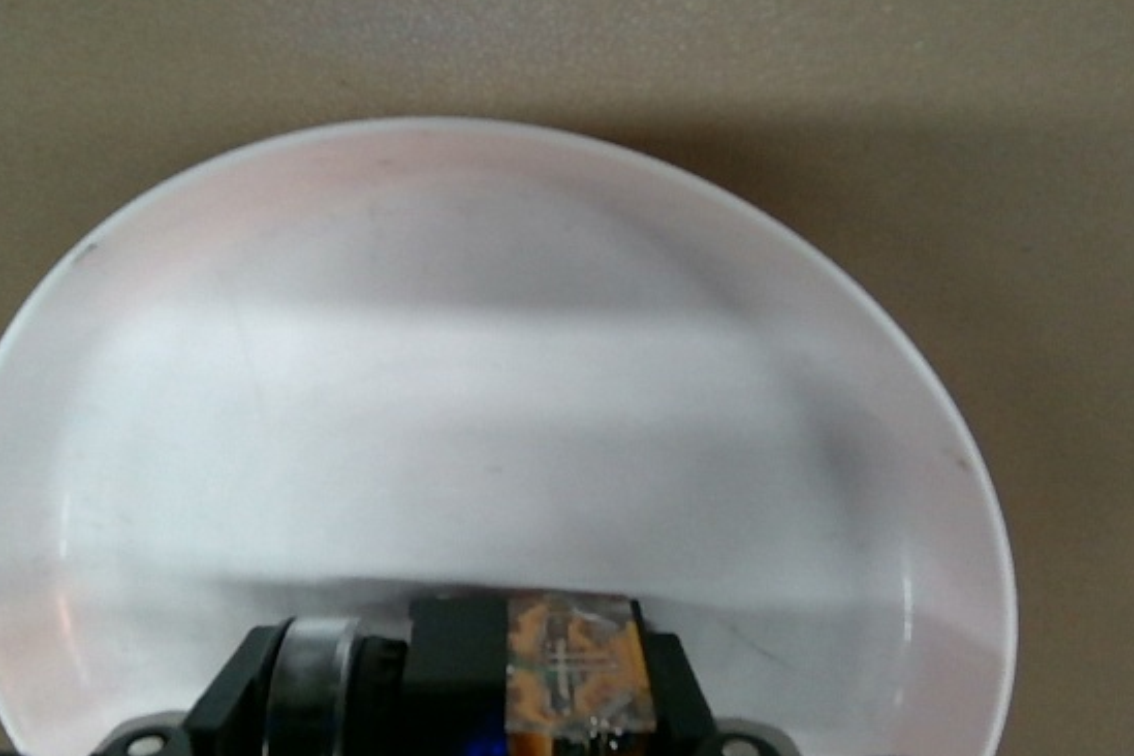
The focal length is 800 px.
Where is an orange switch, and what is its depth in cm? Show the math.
Location: (531, 721)
Edge pixels: (506, 702), (643, 747)
Size in pixels = √((643 - 506)² + (747 - 702)²) = 144 px
True size ≈ 2.2 cm
Depth = focal length · true size / size in pixels = 800 · 2.2 / 144 = 12.2 cm
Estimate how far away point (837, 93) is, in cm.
12.2
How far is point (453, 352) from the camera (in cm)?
14.0
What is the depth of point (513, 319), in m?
0.137
